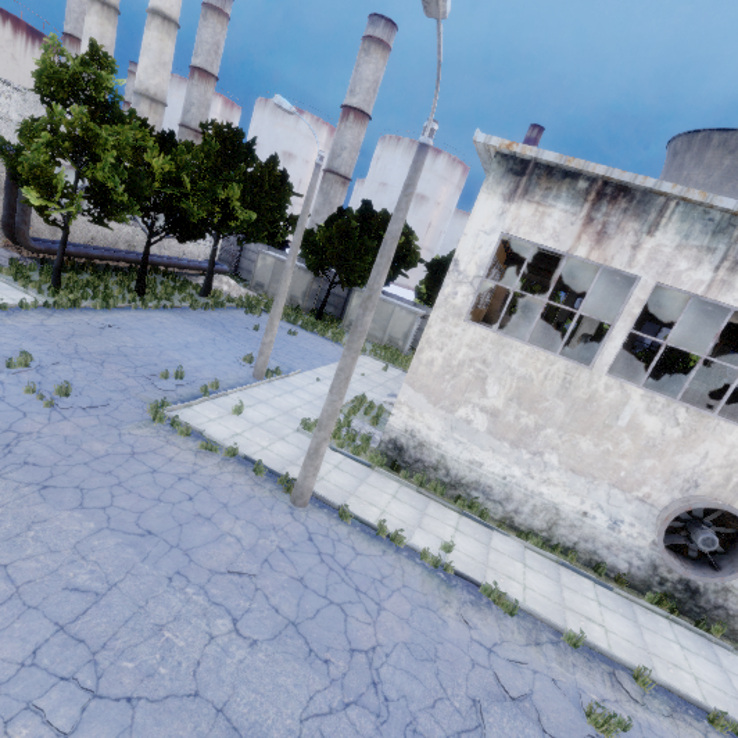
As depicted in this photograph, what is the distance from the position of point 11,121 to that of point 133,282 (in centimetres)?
901

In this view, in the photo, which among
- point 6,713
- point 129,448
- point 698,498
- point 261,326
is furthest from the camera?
point 261,326

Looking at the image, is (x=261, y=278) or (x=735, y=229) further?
(x=261, y=278)

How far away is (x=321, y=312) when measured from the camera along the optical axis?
35.0m

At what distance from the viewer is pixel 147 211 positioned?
21.0 metres

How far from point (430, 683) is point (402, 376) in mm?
21004

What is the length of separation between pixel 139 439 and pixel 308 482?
4652 mm

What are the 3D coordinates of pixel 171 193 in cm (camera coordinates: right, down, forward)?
(-975, -855, 2193)

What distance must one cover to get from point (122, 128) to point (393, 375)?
1818 cm

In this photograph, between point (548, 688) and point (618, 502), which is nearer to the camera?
point (548, 688)

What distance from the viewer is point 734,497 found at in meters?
11.9

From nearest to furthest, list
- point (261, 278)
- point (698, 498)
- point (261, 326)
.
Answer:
point (698, 498)
point (261, 326)
point (261, 278)

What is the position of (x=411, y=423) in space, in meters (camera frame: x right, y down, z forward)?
(1.35, 1.82, 14.44)

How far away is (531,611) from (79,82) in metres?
24.4

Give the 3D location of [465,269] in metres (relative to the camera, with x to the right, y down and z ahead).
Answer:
(2.78, -2.85, 13.34)

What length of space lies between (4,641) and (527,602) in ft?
33.7

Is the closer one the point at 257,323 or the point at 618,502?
the point at 618,502

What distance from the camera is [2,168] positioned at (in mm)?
21393

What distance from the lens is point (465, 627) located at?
355 inches

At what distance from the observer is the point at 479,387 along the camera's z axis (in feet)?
44.7

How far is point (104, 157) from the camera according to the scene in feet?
60.2

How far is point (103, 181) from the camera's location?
1990 centimetres

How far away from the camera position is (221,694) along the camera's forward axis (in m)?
5.96
